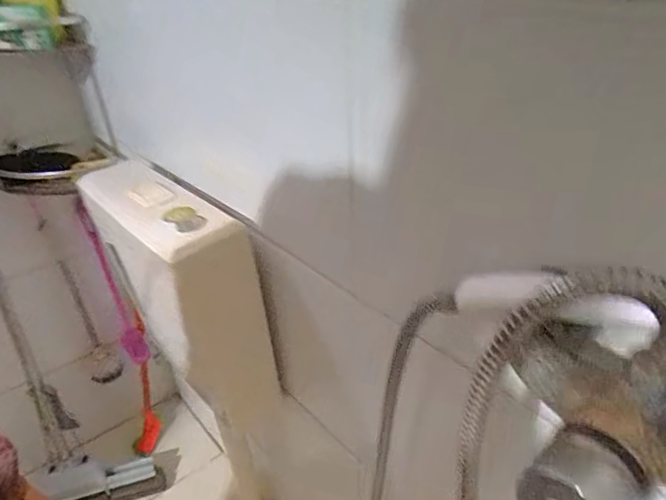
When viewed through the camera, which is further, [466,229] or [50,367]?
[50,367]

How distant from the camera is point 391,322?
0.565 meters

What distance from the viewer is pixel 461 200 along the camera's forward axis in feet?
1.305

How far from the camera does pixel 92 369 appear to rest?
3.955 ft

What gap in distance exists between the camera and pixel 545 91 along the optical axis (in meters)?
0.230

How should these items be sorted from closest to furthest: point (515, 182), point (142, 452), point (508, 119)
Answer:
point (508, 119) → point (515, 182) → point (142, 452)

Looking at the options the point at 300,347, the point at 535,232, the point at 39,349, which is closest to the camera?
the point at 535,232

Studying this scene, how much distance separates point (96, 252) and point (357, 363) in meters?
0.759

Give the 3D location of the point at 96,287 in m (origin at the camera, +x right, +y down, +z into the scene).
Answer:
(-0.565, 0.089, 1.148)

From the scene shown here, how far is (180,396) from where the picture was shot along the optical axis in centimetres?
139.8

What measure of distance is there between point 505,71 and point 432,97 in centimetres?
7.5

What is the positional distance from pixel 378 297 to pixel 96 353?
93.5 cm

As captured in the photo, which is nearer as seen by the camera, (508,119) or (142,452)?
(508,119)

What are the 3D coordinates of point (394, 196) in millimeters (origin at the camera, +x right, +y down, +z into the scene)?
(56, -48, 436)

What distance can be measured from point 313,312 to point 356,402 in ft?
0.481

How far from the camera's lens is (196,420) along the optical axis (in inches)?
54.48

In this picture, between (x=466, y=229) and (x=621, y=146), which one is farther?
(x=466, y=229)

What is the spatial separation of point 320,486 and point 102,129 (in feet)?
3.011

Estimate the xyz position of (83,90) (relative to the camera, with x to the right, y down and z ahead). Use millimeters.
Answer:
(-495, -317, 956)

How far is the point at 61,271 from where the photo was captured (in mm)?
1121

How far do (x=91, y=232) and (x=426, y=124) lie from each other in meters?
0.982

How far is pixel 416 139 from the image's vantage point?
34.5cm

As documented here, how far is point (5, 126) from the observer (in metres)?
0.999
